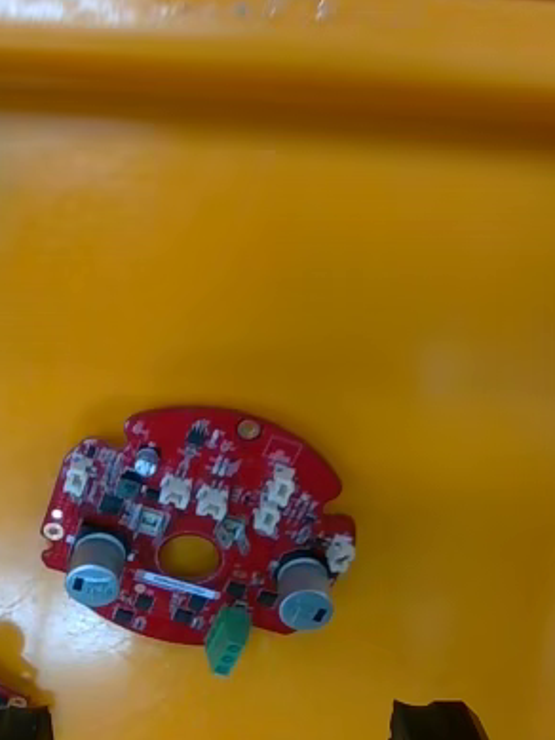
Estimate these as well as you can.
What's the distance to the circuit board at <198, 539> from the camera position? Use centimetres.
22.8 cm

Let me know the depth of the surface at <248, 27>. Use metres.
0.129 m

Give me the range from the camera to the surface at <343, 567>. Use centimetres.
22.3 cm

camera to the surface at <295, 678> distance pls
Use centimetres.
25.6 cm

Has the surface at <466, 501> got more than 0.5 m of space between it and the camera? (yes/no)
no

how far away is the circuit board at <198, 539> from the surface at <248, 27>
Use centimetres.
15.0 cm

